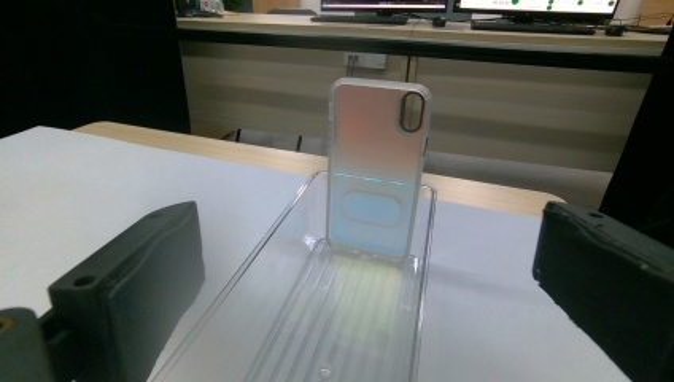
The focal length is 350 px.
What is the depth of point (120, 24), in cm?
103.3
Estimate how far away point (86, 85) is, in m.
0.99
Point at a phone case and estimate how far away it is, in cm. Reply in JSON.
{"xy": [380, 109], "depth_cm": 24.9}
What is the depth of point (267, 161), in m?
0.51
